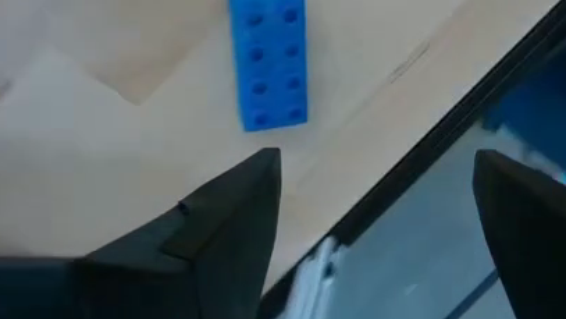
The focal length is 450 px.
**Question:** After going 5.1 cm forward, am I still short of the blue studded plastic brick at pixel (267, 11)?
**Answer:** Yes

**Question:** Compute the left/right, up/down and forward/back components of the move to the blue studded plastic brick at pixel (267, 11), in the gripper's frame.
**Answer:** 4.4 cm left, 2.1 cm up, 10.3 cm forward

